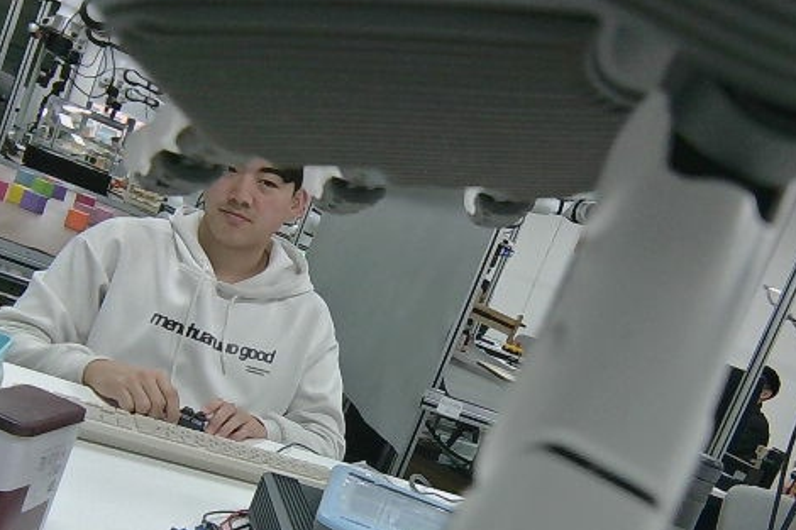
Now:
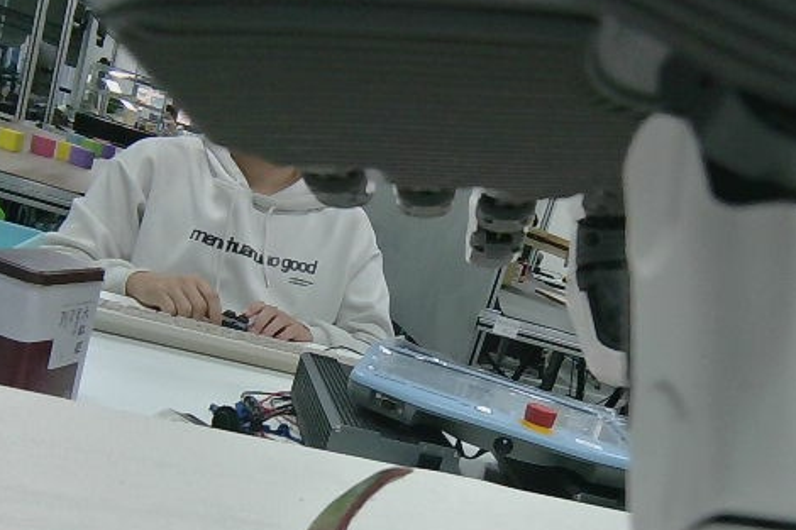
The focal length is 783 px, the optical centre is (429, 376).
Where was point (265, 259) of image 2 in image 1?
[223, 347]
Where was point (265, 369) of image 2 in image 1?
[221, 477]
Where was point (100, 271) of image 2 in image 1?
[81, 412]
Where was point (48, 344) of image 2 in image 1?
[24, 490]
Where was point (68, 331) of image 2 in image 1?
[45, 473]
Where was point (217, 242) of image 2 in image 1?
[177, 327]
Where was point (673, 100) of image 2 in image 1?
on the gripper
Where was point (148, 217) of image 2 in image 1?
[109, 298]
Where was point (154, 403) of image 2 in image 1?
[116, 527]
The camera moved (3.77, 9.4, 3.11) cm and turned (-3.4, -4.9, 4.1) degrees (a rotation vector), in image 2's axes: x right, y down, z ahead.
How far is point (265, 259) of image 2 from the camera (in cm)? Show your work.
Match in image 1: (223, 347)
Lens distortion: small
With the camera's turn undone = (223, 347) rotated by (3.4, 4.9, -4.1) degrees = (289, 314)
Shift in y = 314 - 259 = 55 px
Pixels from centre = 314 - 376 = -62 px
Depth = (focal length * move down - pixels from centre * move ahead) / shift = (783 * 9.4 - (-62) * 3.11) / 55 = (7360.2 - (-192.82)) / 55 = 7553.02 / 55 = 137.3 cm
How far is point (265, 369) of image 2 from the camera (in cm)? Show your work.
Match in image 1: (221, 477)
Lens distortion: small
With the camera's turn undone = (221, 477) rotated by (3.4, 4.9, -4.1) degrees = (298, 441)
Shift in y = 441 - 369 = 72 px
Pixels from centre = 441 - 376 = 65 px
Depth = (focal length * move down - pixels from centre * move ahead) / shift = (783 * 9.4 - 65 * 3.11) / 72 = (7360.2 - 202.15) / 72 = 7158.05 / 72 = 99.4 cm
